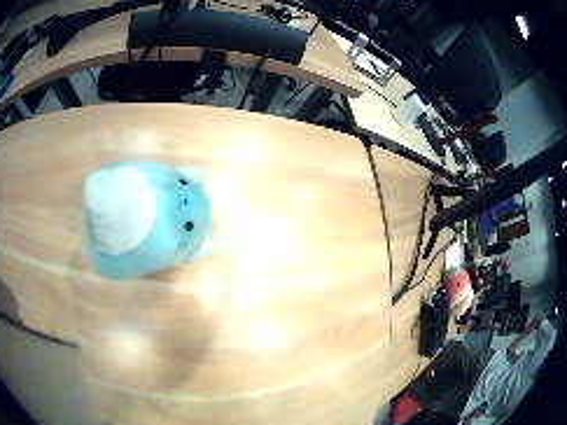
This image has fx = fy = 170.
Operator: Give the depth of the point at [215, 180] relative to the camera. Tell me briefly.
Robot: Around 22.2 cm.
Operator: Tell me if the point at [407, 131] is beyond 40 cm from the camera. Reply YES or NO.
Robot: YES.
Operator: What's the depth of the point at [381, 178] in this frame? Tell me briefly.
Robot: Roughly 43.3 cm.
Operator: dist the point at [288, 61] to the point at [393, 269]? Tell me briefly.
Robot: Around 49.0 cm, point to point.
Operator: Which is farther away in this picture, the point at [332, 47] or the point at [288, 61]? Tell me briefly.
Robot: The point at [332, 47], it's more distant.
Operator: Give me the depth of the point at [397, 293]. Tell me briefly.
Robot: 37.1 cm from the camera.
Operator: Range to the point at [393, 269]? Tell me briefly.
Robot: The point at [393, 269] sits about 38.0 cm away.
